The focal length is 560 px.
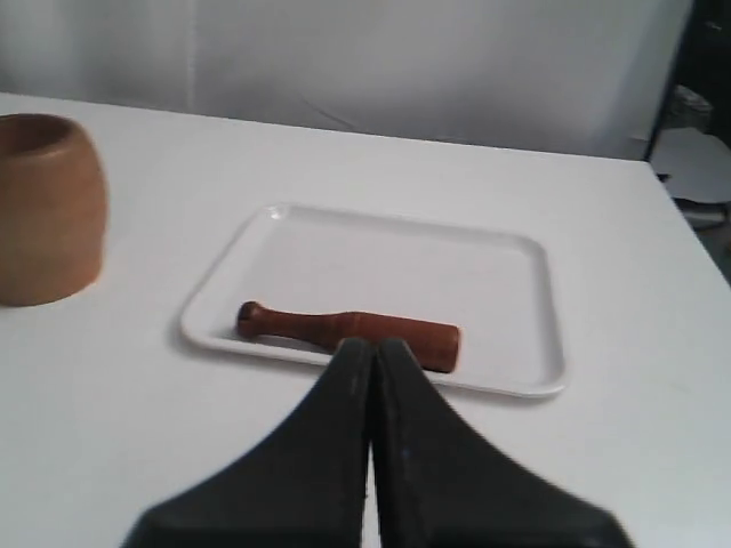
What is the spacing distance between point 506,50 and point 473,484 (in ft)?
2.53

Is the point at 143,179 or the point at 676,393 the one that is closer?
the point at 676,393

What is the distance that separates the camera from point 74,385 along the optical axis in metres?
0.35

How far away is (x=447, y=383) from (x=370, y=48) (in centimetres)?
54.5

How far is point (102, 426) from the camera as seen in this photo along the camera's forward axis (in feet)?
1.06

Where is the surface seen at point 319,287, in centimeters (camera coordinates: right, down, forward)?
(-3.5, 2.8, 44.5)

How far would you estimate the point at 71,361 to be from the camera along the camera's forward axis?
0.36 metres

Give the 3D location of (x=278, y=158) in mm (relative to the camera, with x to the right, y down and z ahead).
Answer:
(-98, -107, 644)

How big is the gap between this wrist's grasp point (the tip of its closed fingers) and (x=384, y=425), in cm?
3.2

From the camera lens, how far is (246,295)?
43.0 centimetres

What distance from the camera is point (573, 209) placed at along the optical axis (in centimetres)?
59.2

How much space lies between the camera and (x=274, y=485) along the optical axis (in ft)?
0.20

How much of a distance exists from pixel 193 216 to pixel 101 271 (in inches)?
4.12

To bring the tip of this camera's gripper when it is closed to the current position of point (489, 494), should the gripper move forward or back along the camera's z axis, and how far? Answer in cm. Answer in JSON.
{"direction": "back", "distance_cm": 5.9}

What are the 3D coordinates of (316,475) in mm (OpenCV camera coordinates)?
(-5, 26, 65)

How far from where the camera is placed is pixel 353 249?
0.49 meters

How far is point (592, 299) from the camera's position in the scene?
0.46 meters

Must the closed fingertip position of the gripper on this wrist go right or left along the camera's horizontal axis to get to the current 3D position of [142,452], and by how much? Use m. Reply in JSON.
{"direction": "left", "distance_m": 0.122}

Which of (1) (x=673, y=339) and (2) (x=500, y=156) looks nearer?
(1) (x=673, y=339)

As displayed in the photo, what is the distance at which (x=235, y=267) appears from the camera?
455mm

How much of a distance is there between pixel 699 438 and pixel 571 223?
262 mm

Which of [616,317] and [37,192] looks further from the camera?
[616,317]

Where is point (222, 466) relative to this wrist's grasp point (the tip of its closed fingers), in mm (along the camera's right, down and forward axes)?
(-78, 83, 186)

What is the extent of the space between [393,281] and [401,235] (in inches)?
2.91

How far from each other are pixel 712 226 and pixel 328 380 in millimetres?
1118

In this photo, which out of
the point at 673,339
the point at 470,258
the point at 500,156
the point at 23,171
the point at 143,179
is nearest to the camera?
the point at 23,171

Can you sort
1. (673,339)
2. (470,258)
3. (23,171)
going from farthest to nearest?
1. (470,258)
2. (673,339)
3. (23,171)
